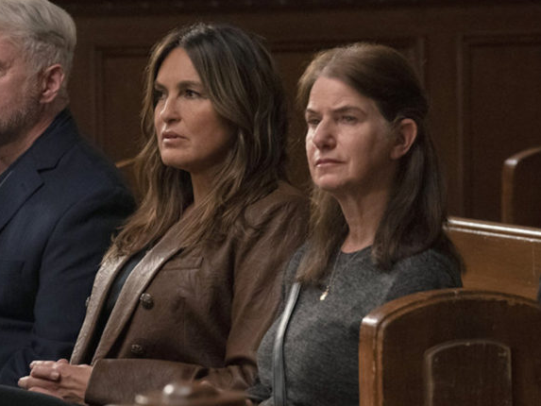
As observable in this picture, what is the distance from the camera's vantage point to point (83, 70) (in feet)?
37.9

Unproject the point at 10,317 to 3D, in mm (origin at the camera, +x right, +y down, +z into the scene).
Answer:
(-545, 241, 6369)

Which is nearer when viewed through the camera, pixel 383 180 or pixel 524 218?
pixel 383 180

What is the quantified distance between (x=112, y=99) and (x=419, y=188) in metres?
6.58

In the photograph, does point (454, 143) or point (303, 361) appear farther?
point (454, 143)

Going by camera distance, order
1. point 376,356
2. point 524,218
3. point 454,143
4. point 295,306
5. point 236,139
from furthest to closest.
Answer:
point 454,143 > point 524,218 > point 236,139 > point 295,306 > point 376,356

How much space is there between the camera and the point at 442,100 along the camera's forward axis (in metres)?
12.4

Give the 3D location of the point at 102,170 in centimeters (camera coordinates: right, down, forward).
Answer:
(-37, -7, 660)

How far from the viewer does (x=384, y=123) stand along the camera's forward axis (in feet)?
17.0

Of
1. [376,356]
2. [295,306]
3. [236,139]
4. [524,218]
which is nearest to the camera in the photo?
[376,356]

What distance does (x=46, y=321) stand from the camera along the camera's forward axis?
6.25 metres

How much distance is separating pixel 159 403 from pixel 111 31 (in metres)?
8.48

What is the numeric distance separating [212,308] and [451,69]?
22.0 feet

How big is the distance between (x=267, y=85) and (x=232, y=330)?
64cm

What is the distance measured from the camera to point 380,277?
16.2 ft

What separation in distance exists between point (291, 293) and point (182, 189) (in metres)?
1.14

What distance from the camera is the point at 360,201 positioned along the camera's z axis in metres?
5.18

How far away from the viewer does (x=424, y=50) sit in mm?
12361

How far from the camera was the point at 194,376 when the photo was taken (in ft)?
18.4

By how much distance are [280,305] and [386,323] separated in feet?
3.26

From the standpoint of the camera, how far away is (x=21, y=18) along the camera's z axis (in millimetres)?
6794

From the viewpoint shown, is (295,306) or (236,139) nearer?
(295,306)

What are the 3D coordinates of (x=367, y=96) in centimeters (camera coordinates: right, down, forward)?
(17, -18, 519)
